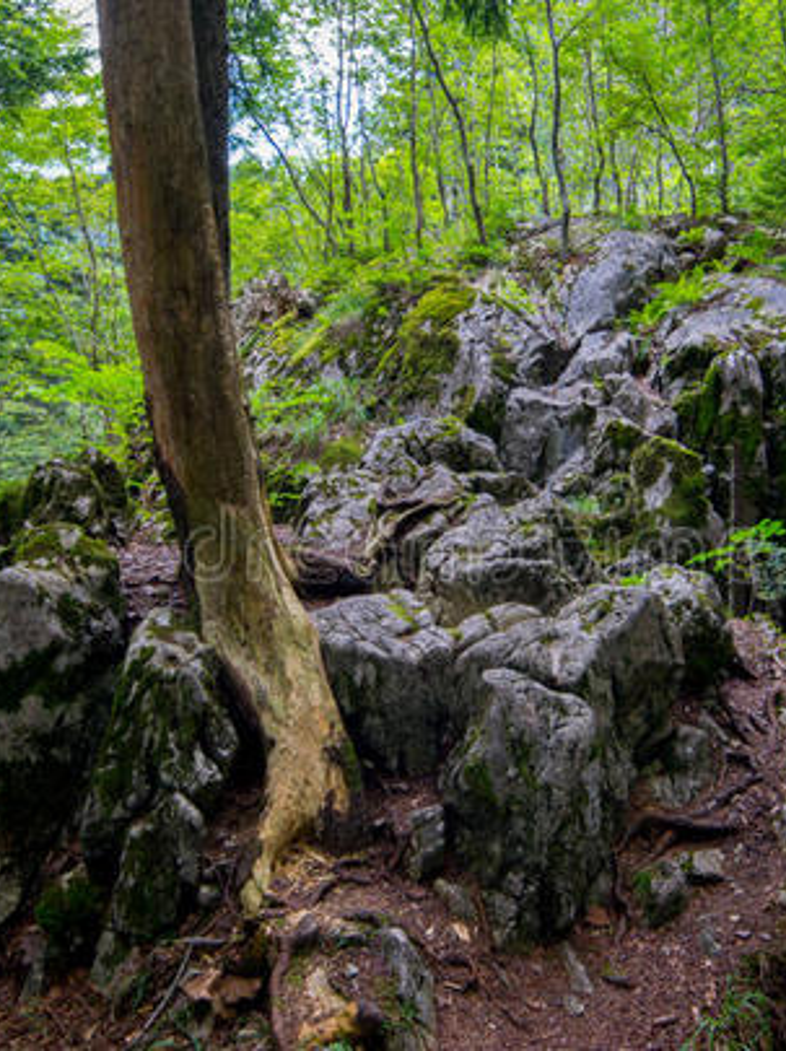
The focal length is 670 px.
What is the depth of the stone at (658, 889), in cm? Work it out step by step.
Edge pixels: (661, 860), (661, 925)
Real size: about 31.7 cm
Size in pixels = 925 - 860 = 65 px
Depth = focal length * real size / size in pixels = 670 * 31.7 / 65 = 326.8 cm
